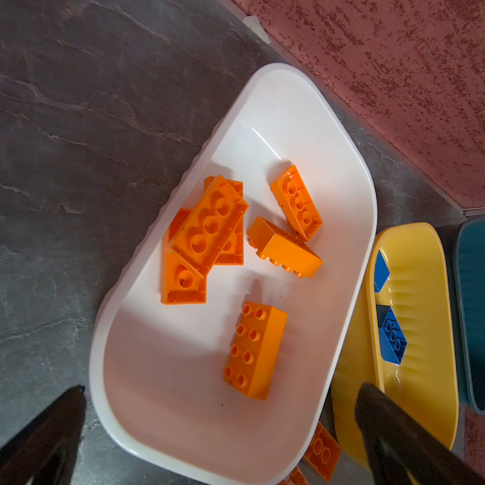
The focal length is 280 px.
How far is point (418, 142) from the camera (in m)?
0.424
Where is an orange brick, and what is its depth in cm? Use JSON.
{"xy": [290, 189], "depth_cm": 26.7}
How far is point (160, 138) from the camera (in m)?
0.209
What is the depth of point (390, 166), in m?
0.396
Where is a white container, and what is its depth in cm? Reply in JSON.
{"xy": [230, 440], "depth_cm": 19.2}
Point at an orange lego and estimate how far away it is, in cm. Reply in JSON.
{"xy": [249, 368], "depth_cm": 20.9}
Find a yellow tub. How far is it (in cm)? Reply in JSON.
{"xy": [421, 383], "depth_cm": 35.1}
